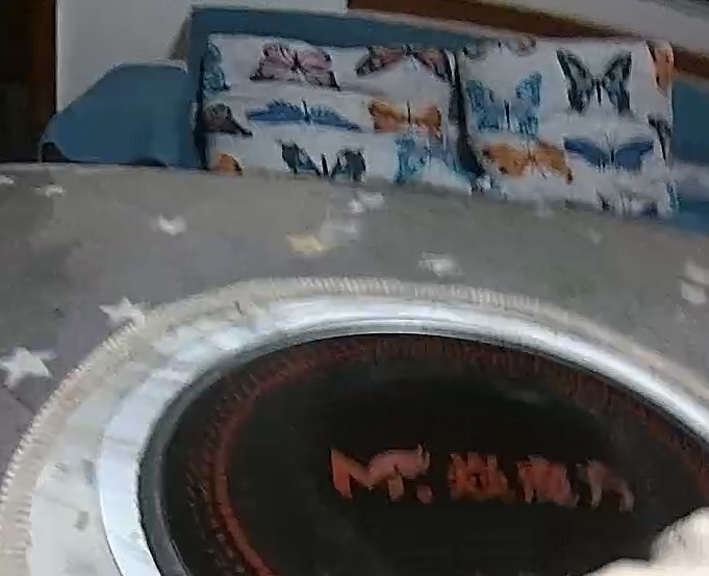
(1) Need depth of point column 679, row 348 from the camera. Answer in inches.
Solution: 15.4 inches.
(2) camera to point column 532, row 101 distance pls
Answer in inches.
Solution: 77.2 inches.
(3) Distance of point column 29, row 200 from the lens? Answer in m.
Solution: 0.480 meters.
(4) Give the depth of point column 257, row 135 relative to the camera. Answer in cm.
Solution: 175.1 centimeters.
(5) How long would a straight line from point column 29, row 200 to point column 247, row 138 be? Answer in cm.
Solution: 129.6 centimeters.
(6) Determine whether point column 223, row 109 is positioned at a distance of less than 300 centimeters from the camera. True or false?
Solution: True.
